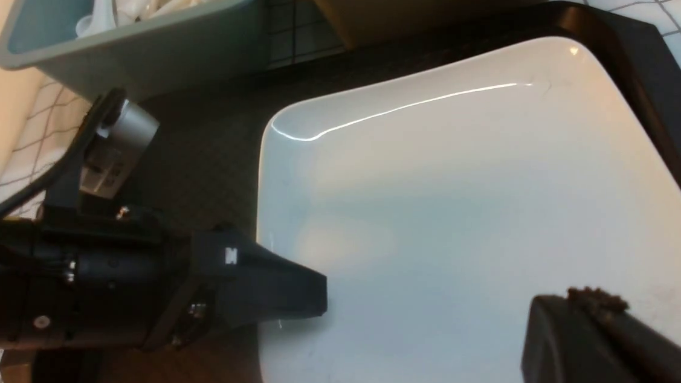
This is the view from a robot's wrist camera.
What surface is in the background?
It is a white surface with a grid of dark lines.

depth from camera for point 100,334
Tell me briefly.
It's about 24cm away.

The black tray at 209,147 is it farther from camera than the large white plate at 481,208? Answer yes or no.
yes

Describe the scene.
A large, shiny white plate with rounded corners lies on a dark base, with black gripper parts at the left and lower right. Behind it are a grey-green bin holding some pale items and part of a brown object. A white surface with a dark grid shows around the edges.

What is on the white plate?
Nothing, it's empty.

